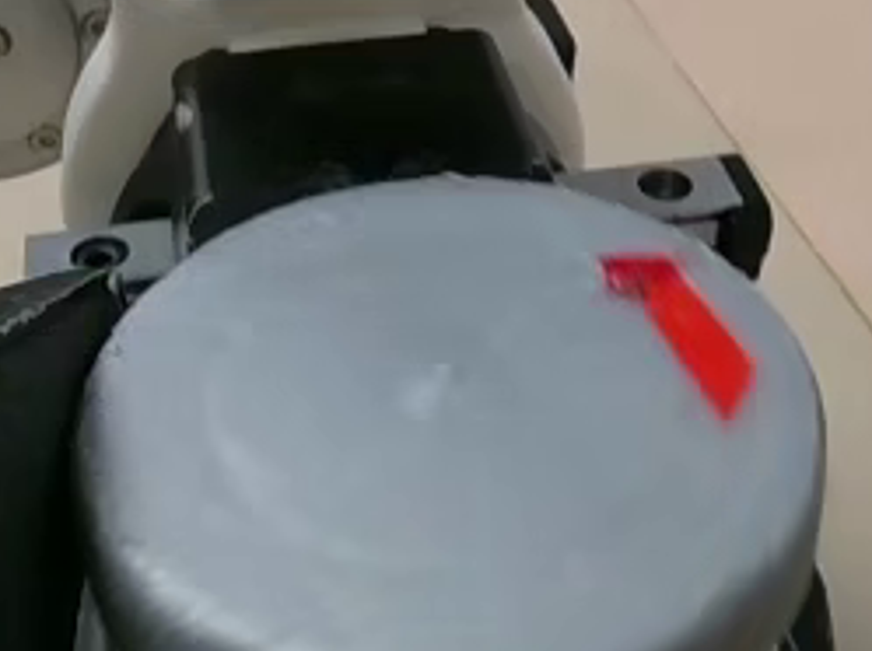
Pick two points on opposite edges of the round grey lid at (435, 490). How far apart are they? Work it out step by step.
Actual size ≈ 4.2 cm
Edges: (82, 490), (817, 490)
Size in pixels = 817 - 82 = 735 px
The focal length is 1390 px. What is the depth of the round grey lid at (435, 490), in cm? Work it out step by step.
Distance from the camera = focal length * actual size / size in pixels = 1390 * 4.2 / 735 = 7.9 cm
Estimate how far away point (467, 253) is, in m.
0.096
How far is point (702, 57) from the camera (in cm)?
53.2
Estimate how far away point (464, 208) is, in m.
0.100
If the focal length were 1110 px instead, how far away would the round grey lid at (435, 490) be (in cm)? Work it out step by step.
Distance from the camera = focal length * actual size / size in pixels = 1110 * 4.2 / 735 = 6.3 cm
